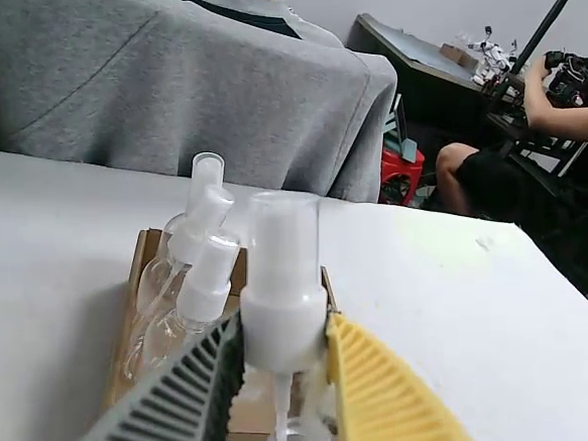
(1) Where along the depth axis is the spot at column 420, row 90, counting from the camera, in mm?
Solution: About 2341 mm from the camera.
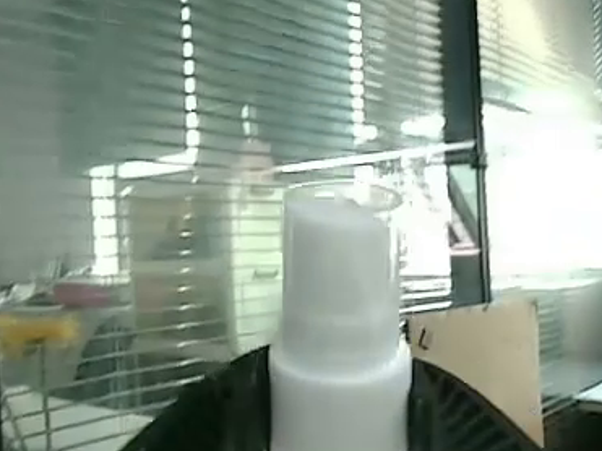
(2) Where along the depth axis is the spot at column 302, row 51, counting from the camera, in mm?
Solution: About 1026 mm from the camera.
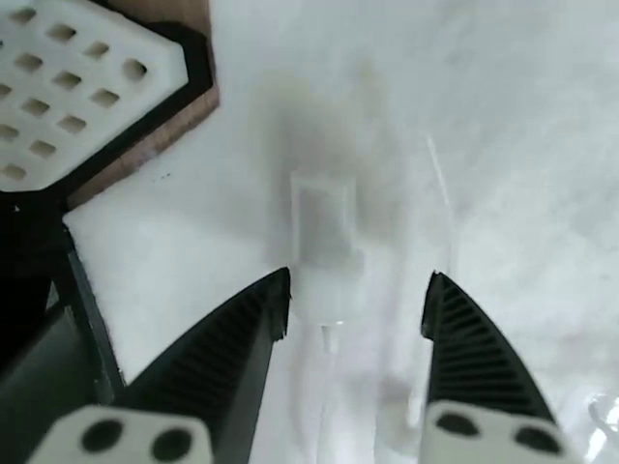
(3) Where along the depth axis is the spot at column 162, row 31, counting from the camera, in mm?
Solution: About 119 mm from the camera.
